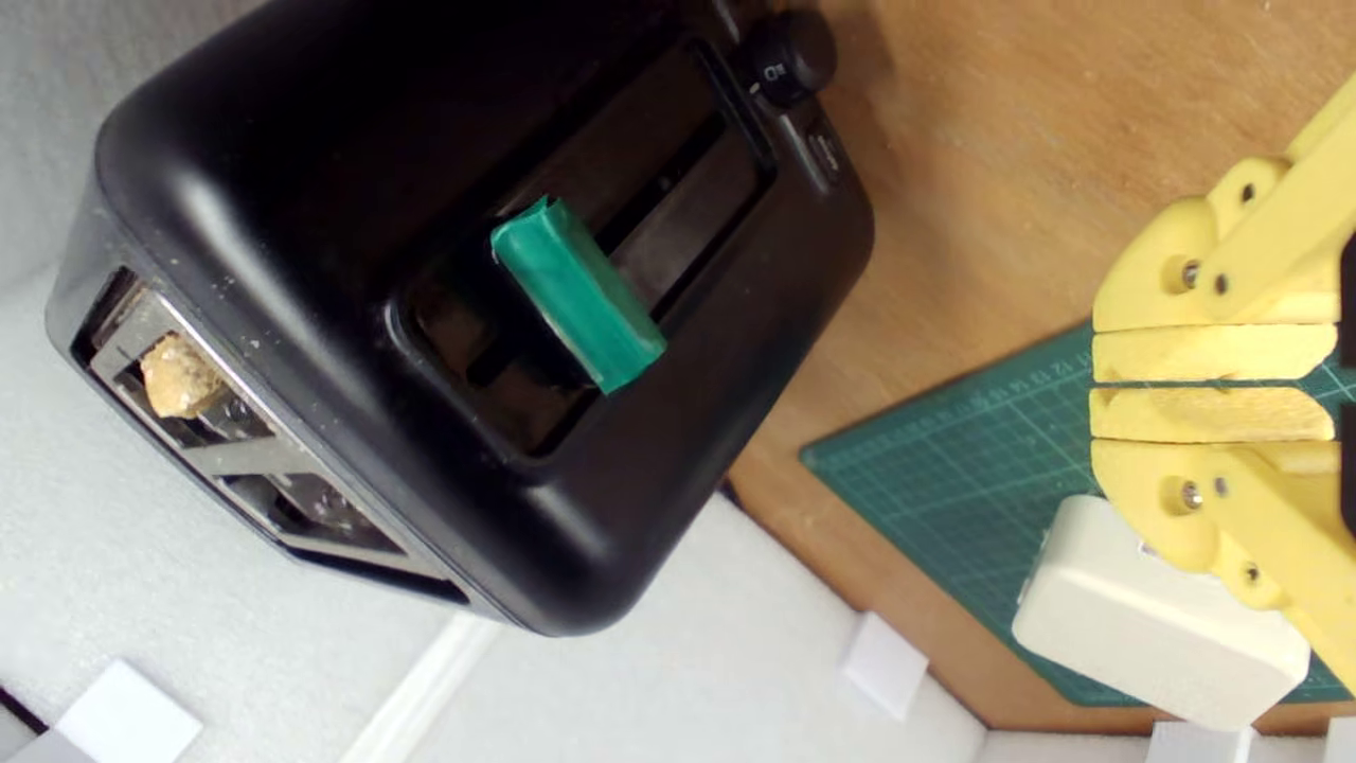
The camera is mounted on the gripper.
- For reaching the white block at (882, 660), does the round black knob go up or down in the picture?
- Down
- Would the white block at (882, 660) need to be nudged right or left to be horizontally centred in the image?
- Left
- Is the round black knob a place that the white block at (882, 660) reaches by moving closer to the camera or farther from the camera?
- Closer
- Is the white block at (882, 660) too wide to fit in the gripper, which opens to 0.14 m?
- No
